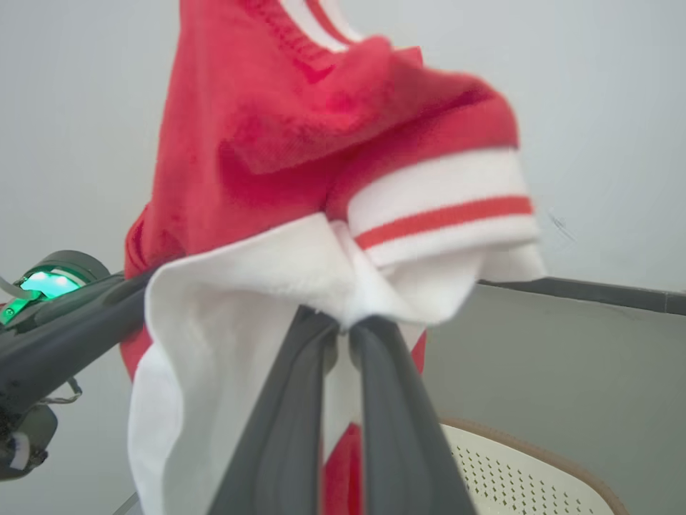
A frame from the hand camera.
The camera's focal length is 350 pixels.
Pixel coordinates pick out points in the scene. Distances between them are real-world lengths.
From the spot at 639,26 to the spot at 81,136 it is thirty-five inches.
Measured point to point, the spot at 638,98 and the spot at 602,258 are eleven inches apart.
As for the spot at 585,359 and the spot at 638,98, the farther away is the spot at 585,359.
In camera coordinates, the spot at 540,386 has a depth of twenty-six inches.
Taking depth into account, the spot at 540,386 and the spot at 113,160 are thirty-five inches apart.
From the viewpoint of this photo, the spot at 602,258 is twenty-eight inches away.
